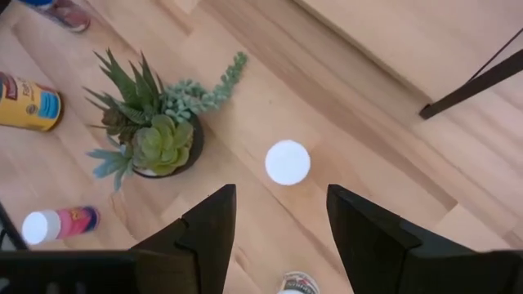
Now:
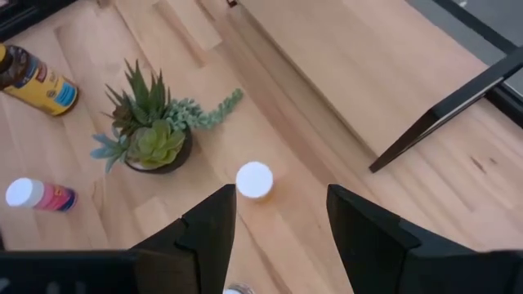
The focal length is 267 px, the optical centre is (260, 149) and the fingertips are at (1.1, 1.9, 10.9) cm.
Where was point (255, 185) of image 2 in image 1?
[288, 169]
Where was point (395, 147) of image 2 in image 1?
[459, 93]
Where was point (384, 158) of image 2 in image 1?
[442, 103]
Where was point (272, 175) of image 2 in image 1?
[308, 153]
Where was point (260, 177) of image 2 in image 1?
[293, 158]
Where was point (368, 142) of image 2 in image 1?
[425, 90]
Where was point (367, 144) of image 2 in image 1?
[422, 92]
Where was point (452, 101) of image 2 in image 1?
out of view
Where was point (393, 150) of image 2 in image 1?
[456, 96]
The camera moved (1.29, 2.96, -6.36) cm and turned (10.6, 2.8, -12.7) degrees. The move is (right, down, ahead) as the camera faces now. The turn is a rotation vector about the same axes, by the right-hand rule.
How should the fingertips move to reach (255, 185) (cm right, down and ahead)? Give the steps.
Same point in image 1: (288, 169)
Lens distortion: small
Without the rotation = (288, 169) rotated by (-10.6, -2.8, 12.7) degrees = (265, 224)
Disparity in y = 224 - 185 = 39 px
Pixels from centre = 224 - 149 = 75 px
Depth = (focal length * move down - pixels from centre * move ahead) / disparity = (267 * 2.96 - 75 * (-6.36)) / 39 = (790.32 - (-477)) / 39 = 1267.32 / 39 = 32.5 cm
Right of the camera = (x - centre x) * depth / focal length = (255 - 260) * 32.5 / 267 = -0.6 cm
Down from the camera = (y - centre y) * depth / focal length = (185 - 149) * 32.5 / 267 = 4.4 cm
Offset = (right, down, depth) - fingertips = (-0.6, 4.4, 32.5) - (1.1, 1.9, 10.9) = (-1.7, 2.5, 21.6) cm
If I closed now, would that point be between the fingertips? no
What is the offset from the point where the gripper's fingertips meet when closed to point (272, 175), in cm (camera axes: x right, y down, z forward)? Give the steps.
Same point in image 1: (308, 153)
Lens distortion: small
Without the rotation = (308, 153) rotated by (-10.6, -2.8, 12.7) degrees = (288, 212)
Disparity in y = 212 - 175 = 37 px
Pixels from centre = 212 - 149 = 63 px
Depth = (focal length * move down - pixels from centre * move ahead) / disparity = (267 * 2.96 - 63 * (-6.36)) / 37 = (790.32 - (-400.68)) / 37 = 1191 / 37 = 32.2 cm
Right of the camera = (x - centre x) * depth / focal length = (272 - 260) * 32.2 / 267 = 1.4 cm
Down from the camera = (y - centre y) * depth / focal length = (175 - 149) * 32.2 / 267 = 3.1 cm
Offset = (right, down, depth) - fingertips = (1.4, 3.1, 32.2) - (1.1, 1.9, 10.9) = (0.3, 1.2, 21.3) cm
If I closed now, would that point be between the fingertips? no
